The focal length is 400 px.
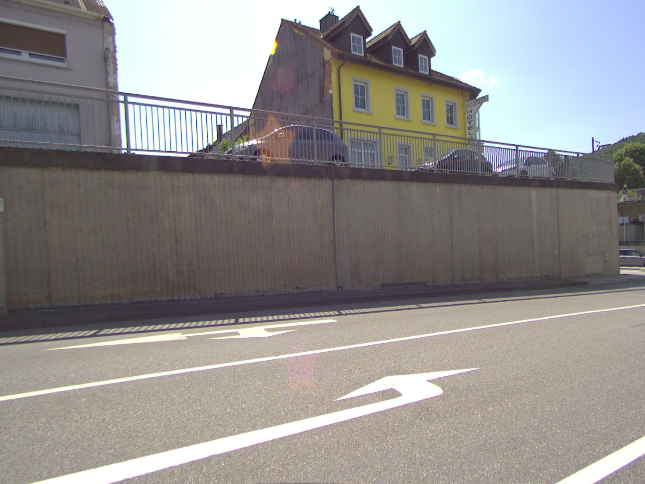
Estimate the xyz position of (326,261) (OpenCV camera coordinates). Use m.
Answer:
(0.10, 0.54, 11.29)

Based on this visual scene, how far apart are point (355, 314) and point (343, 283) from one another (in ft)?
11.0

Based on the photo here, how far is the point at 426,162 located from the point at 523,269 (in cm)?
658

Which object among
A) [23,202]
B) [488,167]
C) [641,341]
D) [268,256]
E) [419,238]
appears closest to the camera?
[641,341]

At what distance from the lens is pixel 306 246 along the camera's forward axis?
1090cm

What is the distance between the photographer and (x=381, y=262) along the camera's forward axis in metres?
12.5

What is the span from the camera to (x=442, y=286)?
1262 centimetres

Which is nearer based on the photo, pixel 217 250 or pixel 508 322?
pixel 508 322

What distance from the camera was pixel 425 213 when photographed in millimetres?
13588

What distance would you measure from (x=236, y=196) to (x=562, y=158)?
52.9 feet

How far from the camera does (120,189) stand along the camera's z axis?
27.3 feet

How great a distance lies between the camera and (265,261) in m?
10.2

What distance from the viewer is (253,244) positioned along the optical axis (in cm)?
1003

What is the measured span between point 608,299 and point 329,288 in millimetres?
7909

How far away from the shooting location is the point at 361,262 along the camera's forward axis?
12.0m

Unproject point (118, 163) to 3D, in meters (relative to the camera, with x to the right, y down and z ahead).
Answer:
(-4.32, -1.59, 8.20)

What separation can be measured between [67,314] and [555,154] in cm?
1944

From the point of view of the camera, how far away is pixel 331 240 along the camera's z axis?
1140cm

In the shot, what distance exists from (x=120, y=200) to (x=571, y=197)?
19.2m

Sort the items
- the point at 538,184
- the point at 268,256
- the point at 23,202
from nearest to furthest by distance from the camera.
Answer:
the point at 23,202, the point at 268,256, the point at 538,184

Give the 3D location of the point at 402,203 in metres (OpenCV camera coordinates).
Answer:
(2.55, -1.20, 12.94)

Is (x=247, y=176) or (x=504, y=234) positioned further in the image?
(x=504, y=234)

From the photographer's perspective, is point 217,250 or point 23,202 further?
point 217,250
